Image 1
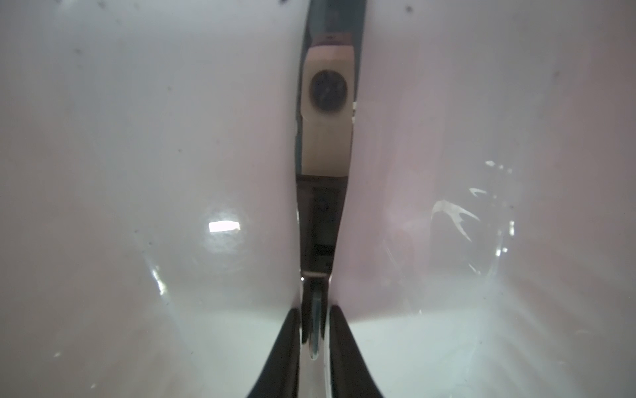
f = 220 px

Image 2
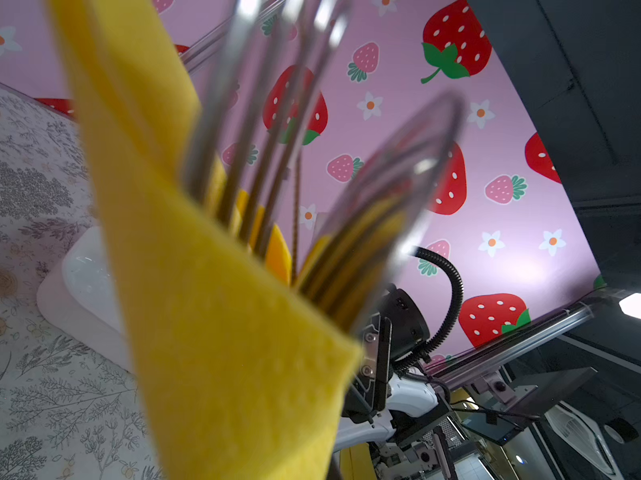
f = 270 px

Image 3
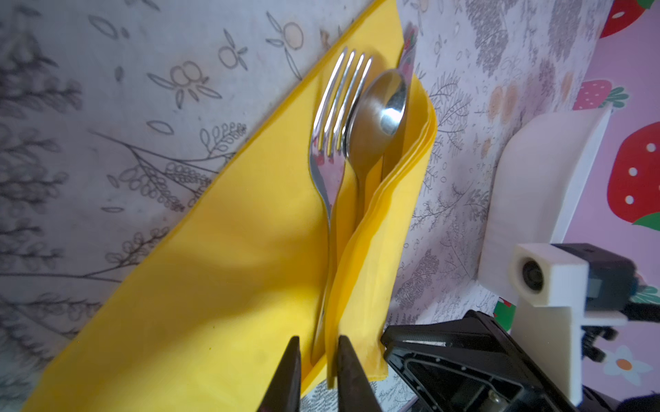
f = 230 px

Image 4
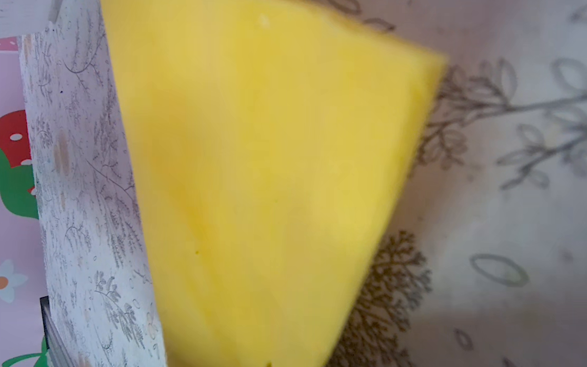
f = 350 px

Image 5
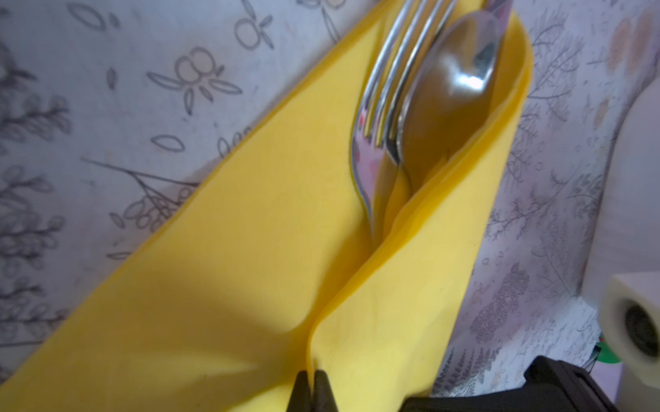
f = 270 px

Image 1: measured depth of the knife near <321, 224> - 7.0 cm
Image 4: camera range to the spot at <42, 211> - 47.0 cm
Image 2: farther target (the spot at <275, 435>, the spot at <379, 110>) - the spot at <379, 110>
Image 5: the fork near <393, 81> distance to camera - 8.5 cm
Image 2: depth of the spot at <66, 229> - 40.0 cm
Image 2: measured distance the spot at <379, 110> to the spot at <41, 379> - 78.6 cm
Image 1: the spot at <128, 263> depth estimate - 7.1 cm
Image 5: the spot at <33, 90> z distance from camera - 4.8 cm
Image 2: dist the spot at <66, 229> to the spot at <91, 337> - 19.9 cm
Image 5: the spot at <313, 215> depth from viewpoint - 8.2 cm
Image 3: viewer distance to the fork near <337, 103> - 10.1 cm
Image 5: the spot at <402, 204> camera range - 9.8 cm
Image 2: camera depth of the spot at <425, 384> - 45.5 cm
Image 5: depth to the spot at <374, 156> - 8.8 cm
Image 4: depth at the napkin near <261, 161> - 7.5 cm
